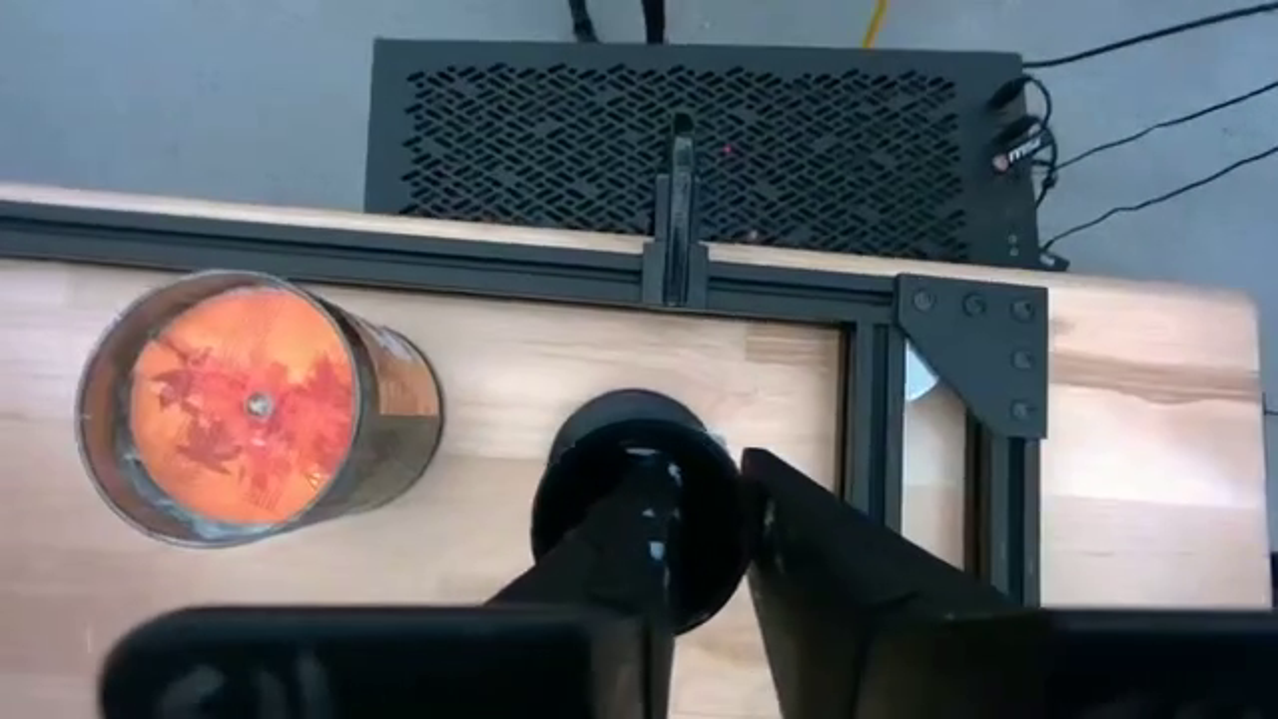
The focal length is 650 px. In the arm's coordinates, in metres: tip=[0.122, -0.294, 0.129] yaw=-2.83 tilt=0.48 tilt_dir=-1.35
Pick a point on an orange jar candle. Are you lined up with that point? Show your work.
Orange jar candle: pixel (252, 408)
Going straight down, the gripper lands at: (704, 472)
Gap right in the image ≈ -0.111 m
Gap up in the image ≈ 0.014 m
Image right, in the arm's axes = (cos(yaw), sin(yaw)) = (cos(-2.83), sin(-2.83)) = (-0.952, -0.307)
Image up, in the arm's axes = (-sin(yaw), cos(yaw)) = (0.307, -0.952)
Move = gap right × image right + gap up × image up = -0.111 × (-0.952, -0.307) + 0.014 × (0.307, -0.952) = (0.110, 0.021) m
Target = tip + move = (0.122, -0.294) + (0.110, 0.021) = (0.232, -0.273) m
Distance to move = √(0.110² + 0.021²) = 0.112 m
Lined up (within 0.02 m)? 0.112 ≥ 0.02, so no
